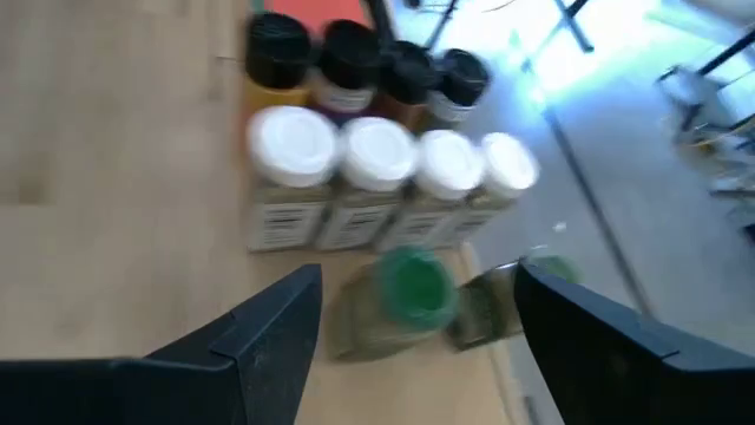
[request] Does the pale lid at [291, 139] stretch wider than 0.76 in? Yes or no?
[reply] Yes
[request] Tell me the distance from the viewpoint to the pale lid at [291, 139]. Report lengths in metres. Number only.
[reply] 0.198
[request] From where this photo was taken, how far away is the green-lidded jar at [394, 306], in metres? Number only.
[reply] 0.181
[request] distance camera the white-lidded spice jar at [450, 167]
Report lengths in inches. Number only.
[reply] 9.0
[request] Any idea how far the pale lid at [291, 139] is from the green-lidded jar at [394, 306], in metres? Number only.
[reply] 0.099
